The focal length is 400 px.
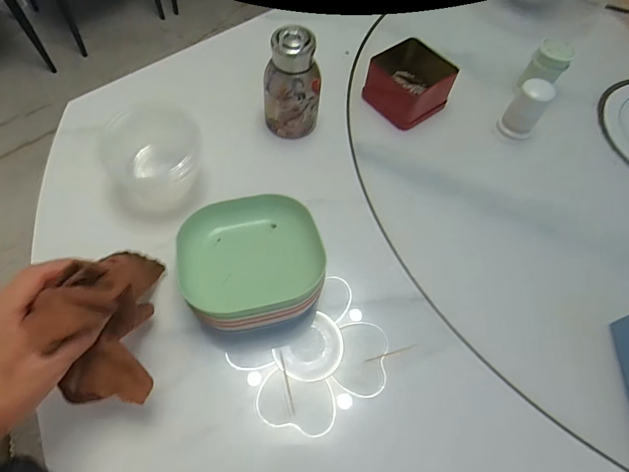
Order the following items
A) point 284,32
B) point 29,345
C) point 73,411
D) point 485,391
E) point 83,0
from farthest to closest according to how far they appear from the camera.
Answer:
point 83,0 → point 284,32 → point 485,391 → point 73,411 → point 29,345

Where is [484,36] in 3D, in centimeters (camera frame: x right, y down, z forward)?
(33.0, -39.0, 81.2)

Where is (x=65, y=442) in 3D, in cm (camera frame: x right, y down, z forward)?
(-22.0, 18.2, 34.1)

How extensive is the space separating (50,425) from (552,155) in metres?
0.672

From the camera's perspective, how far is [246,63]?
62.6 centimetres

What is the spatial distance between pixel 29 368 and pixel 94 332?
0.044m

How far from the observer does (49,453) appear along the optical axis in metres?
0.340

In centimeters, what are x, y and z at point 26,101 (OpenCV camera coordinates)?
(-103.4, -48.1, 137.7)

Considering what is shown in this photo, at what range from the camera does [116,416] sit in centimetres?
36.2

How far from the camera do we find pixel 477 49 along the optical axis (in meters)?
0.824

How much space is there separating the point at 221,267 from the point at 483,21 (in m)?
0.732

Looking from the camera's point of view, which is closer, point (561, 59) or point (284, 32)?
point (284, 32)

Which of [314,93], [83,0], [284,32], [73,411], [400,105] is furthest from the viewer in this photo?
[83,0]

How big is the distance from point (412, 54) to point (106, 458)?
0.615 metres

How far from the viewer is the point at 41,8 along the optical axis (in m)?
1.628

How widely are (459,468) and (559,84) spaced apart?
53.9cm

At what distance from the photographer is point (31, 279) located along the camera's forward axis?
0.265m

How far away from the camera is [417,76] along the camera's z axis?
2.015 feet

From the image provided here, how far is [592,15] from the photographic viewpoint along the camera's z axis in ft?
2.268

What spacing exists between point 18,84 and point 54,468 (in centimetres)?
155.4

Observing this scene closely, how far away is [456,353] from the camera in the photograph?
16.59 inches

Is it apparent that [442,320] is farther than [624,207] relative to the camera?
No

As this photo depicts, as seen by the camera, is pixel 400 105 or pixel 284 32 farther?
pixel 400 105
